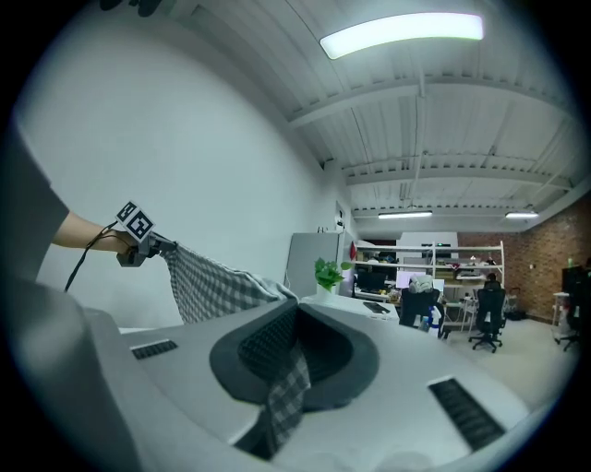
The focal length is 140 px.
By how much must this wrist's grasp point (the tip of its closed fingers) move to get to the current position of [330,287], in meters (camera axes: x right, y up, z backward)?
(0.156, -0.186, -0.491)

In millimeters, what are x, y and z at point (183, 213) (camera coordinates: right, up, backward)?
(-637, 119, -644)

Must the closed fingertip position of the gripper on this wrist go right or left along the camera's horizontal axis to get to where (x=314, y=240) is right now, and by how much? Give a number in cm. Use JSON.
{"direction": "right", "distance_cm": 16.5}

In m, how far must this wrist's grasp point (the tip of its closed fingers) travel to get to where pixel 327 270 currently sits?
0.532

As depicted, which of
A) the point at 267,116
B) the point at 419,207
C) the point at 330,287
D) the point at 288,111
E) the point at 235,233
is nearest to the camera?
the point at 330,287

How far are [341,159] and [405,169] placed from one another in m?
1.133

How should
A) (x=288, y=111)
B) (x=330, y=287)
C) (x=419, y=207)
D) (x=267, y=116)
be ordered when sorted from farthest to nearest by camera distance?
(x=419, y=207), (x=288, y=111), (x=267, y=116), (x=330, y=287)

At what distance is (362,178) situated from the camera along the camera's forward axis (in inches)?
90.64

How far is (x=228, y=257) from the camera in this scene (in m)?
0.884

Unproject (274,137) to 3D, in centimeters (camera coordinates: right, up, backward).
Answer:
(-22.5, 96.9, -121.3)

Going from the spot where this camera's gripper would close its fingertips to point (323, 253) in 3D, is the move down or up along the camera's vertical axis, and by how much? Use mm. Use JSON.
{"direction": "down", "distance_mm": 107}

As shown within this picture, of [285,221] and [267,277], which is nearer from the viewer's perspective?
[267,277]

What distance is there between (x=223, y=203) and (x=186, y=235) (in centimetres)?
31.0

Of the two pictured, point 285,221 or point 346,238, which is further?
point 285,221

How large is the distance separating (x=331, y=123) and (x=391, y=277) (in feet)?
11.611

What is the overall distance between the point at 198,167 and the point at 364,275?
3.273 m

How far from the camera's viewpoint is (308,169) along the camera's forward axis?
173.7cm

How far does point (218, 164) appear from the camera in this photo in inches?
31.32

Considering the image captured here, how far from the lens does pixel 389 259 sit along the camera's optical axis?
3.064m

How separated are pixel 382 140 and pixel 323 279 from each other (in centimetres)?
202.6

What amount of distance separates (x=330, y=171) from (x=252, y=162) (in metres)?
1.439

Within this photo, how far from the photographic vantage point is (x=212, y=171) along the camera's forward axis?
770mm

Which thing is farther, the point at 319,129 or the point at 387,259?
the point at 387,259

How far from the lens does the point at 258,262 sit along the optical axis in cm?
109.2

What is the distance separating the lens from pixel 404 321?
4.659 ft

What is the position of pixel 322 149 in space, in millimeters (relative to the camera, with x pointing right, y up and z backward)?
(394, 1317, -1938)

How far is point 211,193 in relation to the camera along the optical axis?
0.780 m
